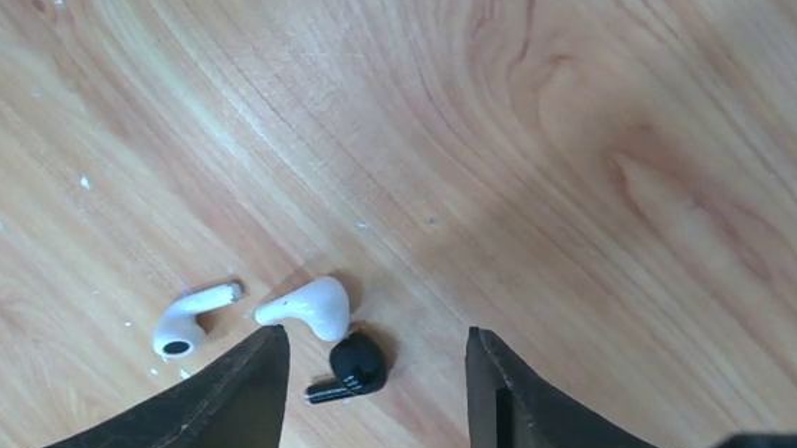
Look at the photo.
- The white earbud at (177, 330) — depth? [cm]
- 18.9 centimetres
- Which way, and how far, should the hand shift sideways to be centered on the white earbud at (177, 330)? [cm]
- 6.0 centimetres left
